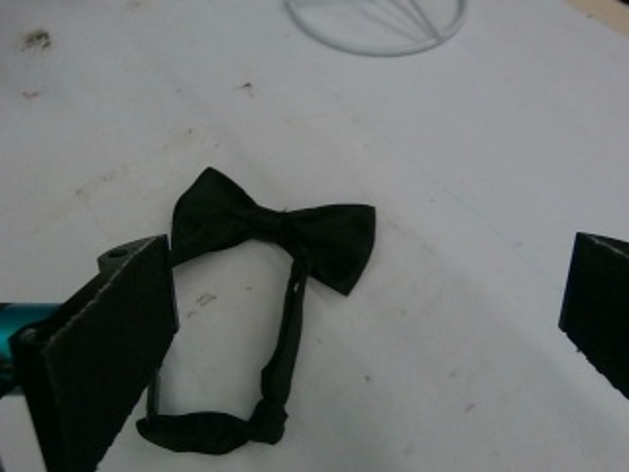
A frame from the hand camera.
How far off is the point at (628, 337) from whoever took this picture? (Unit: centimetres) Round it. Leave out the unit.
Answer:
8
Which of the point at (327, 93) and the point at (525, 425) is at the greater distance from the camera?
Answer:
point at (327, 93)
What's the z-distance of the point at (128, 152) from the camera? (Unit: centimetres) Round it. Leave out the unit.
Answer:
25
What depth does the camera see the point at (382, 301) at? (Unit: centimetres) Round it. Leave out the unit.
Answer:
20
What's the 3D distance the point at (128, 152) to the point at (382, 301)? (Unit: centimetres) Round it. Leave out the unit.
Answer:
17
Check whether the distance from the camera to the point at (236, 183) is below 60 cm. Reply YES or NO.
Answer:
YES
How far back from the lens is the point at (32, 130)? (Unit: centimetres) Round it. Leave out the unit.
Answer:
26
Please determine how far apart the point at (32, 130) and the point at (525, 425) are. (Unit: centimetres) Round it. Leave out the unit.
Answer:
31
